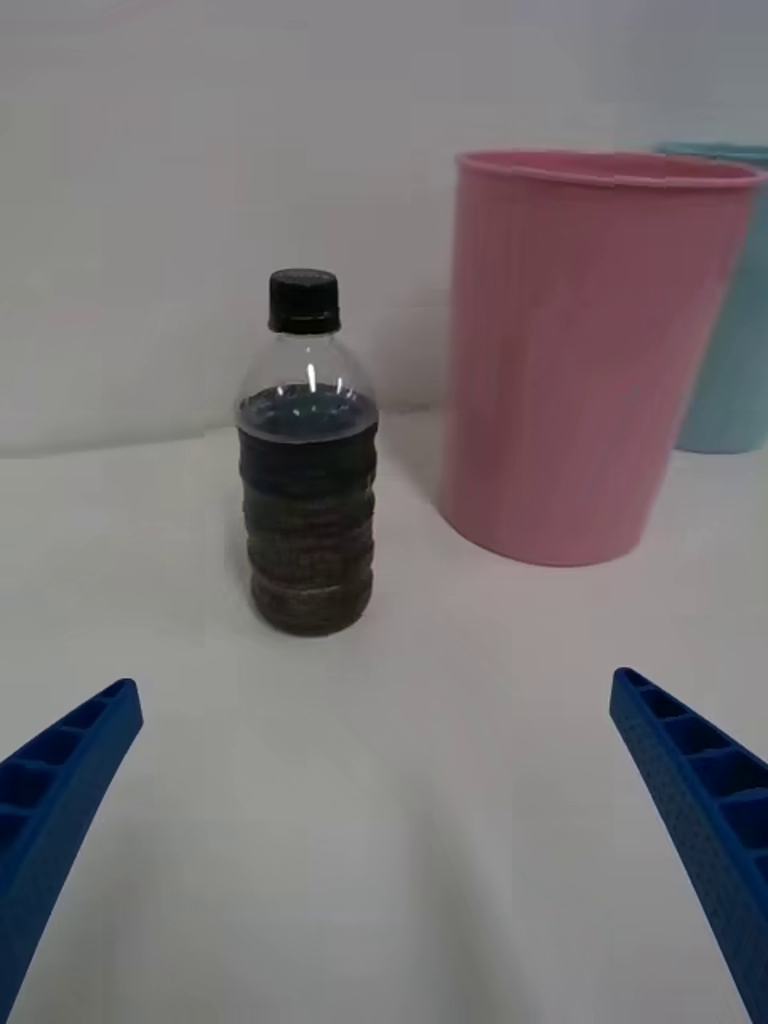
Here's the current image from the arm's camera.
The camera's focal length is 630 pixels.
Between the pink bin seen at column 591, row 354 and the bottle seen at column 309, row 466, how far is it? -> 16.1 cm
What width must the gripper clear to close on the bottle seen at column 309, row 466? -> 6.5 cm
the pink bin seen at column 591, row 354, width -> 14.1 cm
